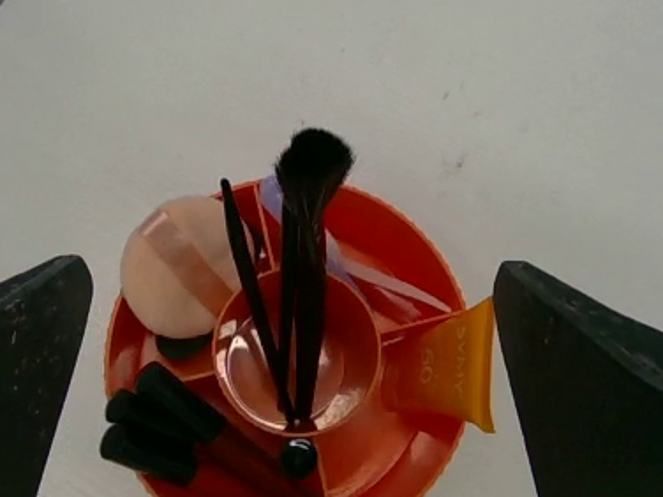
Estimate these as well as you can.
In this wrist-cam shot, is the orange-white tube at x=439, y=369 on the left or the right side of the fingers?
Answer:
Right
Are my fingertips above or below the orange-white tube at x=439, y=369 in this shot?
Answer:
Above
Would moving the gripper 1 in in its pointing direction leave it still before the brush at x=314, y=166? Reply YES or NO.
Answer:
YES
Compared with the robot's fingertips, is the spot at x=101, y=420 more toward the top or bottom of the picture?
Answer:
Bottom
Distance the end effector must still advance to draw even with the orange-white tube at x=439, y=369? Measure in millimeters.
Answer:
31 mm
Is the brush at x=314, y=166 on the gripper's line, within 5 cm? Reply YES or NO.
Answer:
YES
